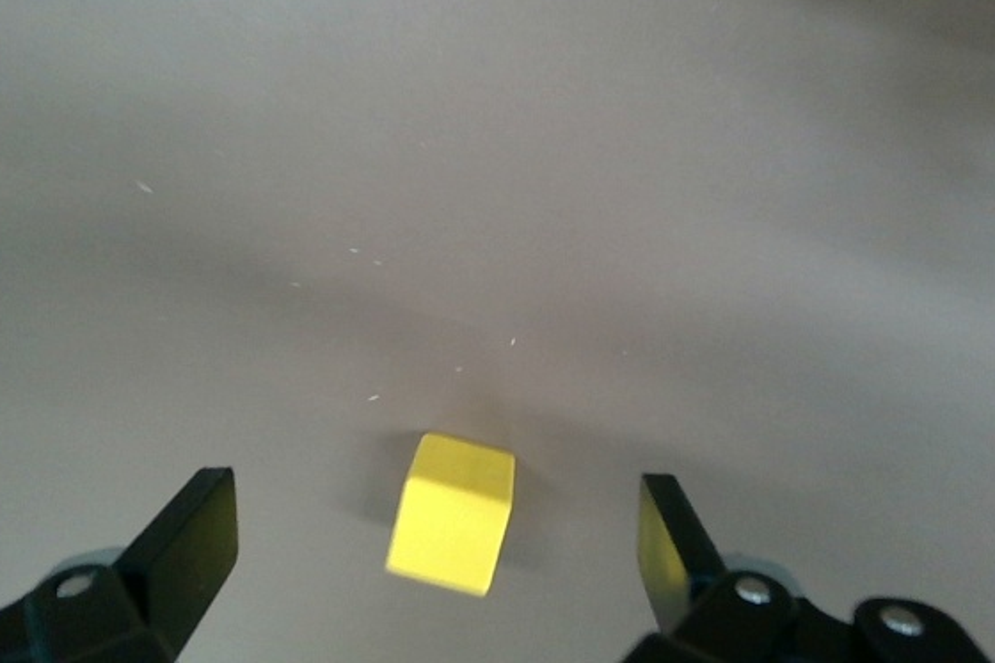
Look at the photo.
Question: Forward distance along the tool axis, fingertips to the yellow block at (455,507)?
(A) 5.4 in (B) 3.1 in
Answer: (A)

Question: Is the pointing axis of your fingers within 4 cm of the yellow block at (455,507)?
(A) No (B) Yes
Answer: (A)

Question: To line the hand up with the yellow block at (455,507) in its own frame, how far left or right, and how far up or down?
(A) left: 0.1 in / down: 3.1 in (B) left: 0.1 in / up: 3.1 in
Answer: (A)

